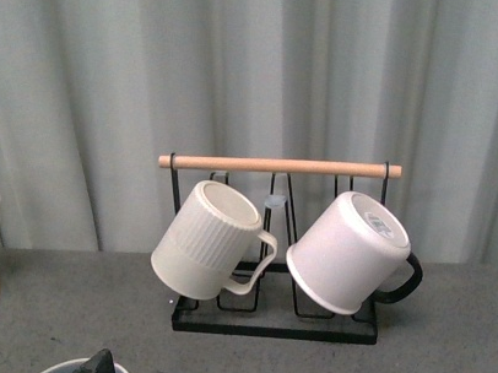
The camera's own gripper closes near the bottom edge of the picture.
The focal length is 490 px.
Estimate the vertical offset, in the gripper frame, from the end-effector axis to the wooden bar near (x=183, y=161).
Down: 10.5 cm.
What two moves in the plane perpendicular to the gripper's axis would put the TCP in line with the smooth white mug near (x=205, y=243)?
Left: 6.7 cm, down: 15.3 cm.
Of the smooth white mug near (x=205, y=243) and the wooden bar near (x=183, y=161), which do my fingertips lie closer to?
The smooth white mug.
